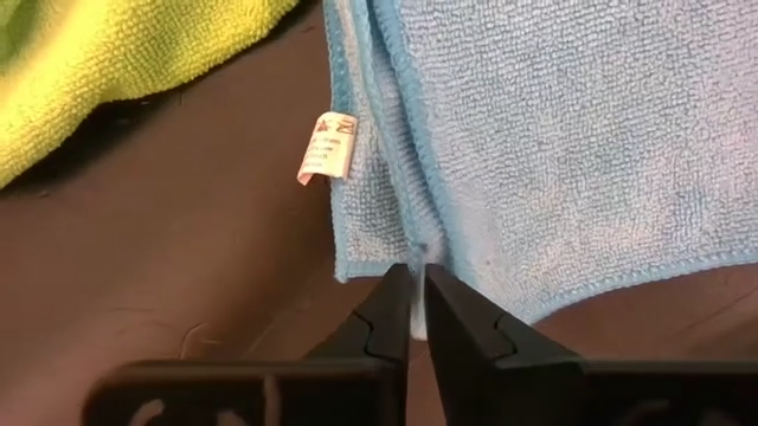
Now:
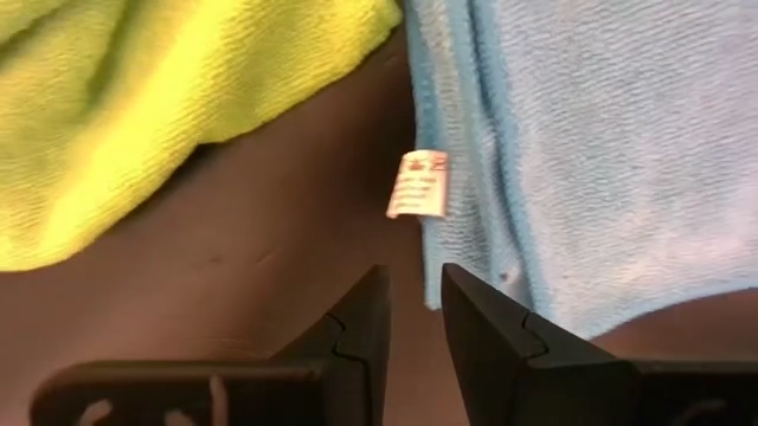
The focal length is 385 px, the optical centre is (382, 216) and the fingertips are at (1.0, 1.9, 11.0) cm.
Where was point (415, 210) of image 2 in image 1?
[319, 172]
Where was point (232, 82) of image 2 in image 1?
[138, 31]
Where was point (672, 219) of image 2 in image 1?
[579, 200]
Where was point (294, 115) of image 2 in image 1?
[214, 80]
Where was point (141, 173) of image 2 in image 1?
[44, 115]
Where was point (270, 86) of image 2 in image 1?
[185, 45]
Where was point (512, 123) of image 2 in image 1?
[414, 78]
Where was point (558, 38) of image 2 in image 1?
[462, 5]
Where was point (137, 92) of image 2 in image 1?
[50, 43]
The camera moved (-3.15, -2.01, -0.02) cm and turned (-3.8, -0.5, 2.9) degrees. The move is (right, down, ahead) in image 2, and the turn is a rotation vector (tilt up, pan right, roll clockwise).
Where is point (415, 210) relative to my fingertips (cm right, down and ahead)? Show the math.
In image 1: (319, 172)
Lens distortion: small
With the camera's turn undone = (319, 172) rotated by (3.8, 0.5, -2.9) degrees = (319, 149)
Disparity in x = 319 - 415 = -96 px
Pixels from centre = 319 - 382 = -63 px
Depth = (focal length * move right - pixels from centre * move ahead) / disparity = (385 * (-3.15) - (-63) * (-0.02)) / (-96) = (-1212.75 - 1.26) / (-96) = -1214.01 / (-96) = 12.6 cm
Right of the camera = (x - centre x) * depth / focal length = (415 - 382) * 12.6 / 385 = 1.1 cm
Down from the camera = (y - centre y) * depth / focal length = (210 - 216) * 12.6 / 385 = -0.2 cm
From the fingertips = (right, down, depth) - fingertips = (1.1, -0.2, 12.6) - (1.0, 1.9, 11.0) = (0.1, -2.1, 1.6) cm
Would closing now pinch that exact spot? no
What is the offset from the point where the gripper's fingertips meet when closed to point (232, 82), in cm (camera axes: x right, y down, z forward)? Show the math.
In image 1: (138, 31)
Lens distortion: small
With the camera's turn undone = (138, 31) rotated by (3.8, 0.5, -2.9) degrees = (125, 13)
Disparity in x = 125 - 232 = -107 px
Pixels from centre = 125 - 382 = -257 px
Depth = (focal length * move right - pixels from centre * move ahead) / disparity = (385 * (-3.15) - (-257) * (-0.02)) / (-107) = (-1212.75 - 5.14) / (-107) = -1217.89 / (-107) = 11.4 cm
Right of the camera = (x - centre x) * depth / focal length = (232 - 382) * 11.4 / 385 = -4.4 cm
Down from the camera = (y - centre y) * depth / focal length = (82 - 216) * 11.4 / 385 = -4.0 cm
From the fingertips = (right, down, depth) - fingertips = (-4.4, -4.0, 11.4) - (1.0, 1.9, 11.0) = (-5.4, -5.9, 0.4) cm
Would closing now pinch that exact spot? no
